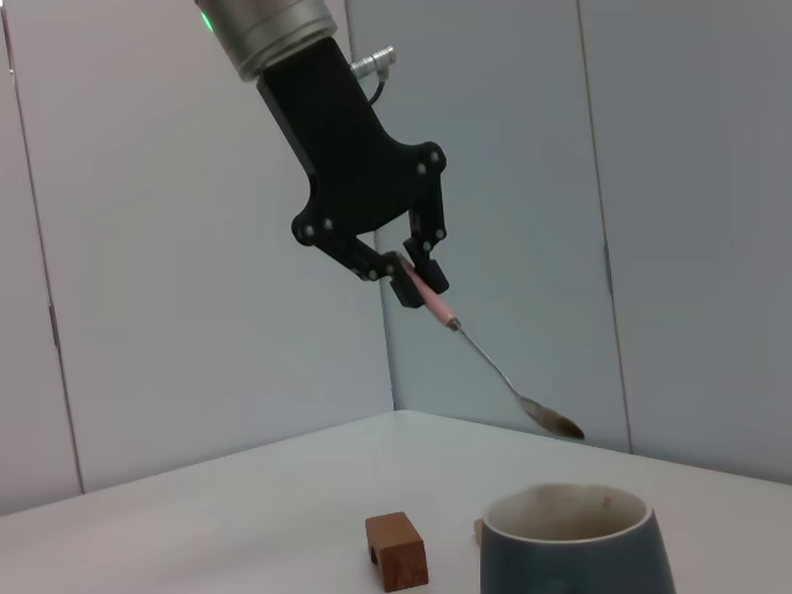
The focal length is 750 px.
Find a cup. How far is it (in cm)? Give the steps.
Position in the image: (574, 546)
Opposite edges: (478, 538), (662, 538)
Apparent size = 662 − 478 = 184 px
Physical size ≈ 8.3 cm
Depth = focal length × physical size / apparent size = 750 × 8.3 / 184 = 33.8 cm
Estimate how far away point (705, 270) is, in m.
0.64
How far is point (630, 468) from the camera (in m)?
0.68
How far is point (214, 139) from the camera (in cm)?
89.7
